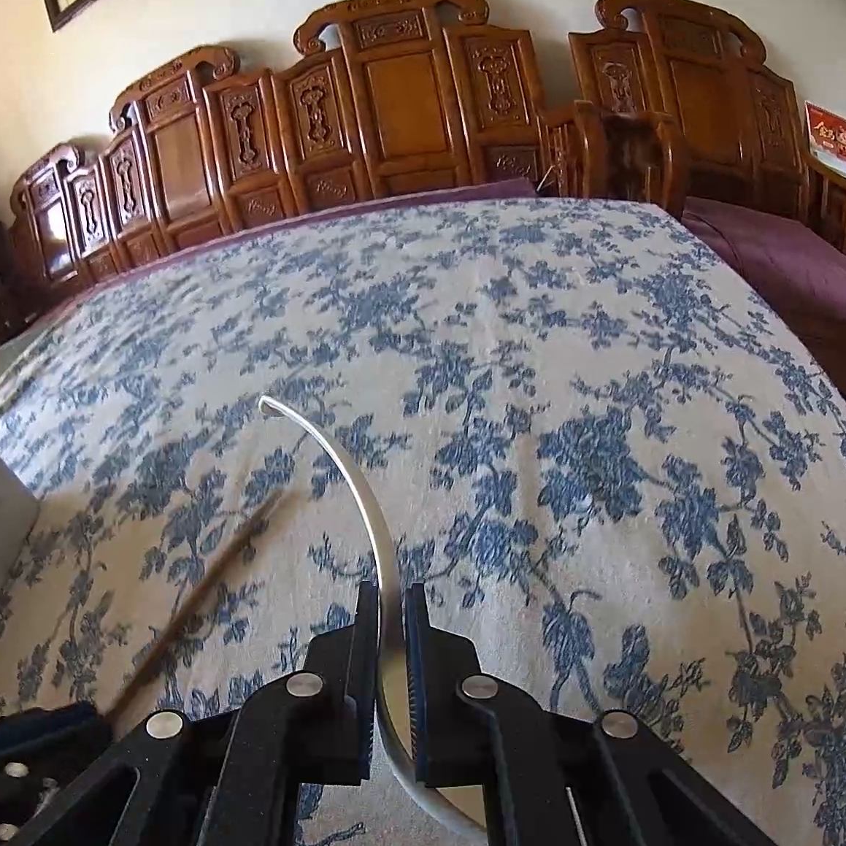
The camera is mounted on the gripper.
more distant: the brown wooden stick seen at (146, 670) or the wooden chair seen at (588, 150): wooden chair
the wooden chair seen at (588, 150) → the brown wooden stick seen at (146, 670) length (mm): 712
